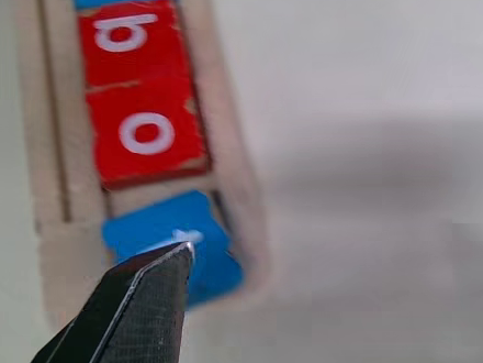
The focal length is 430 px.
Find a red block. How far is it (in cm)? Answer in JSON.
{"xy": [132, 41], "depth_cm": 13.4}
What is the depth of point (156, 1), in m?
0.140
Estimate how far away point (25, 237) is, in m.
0.121
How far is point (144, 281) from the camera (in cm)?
7.3
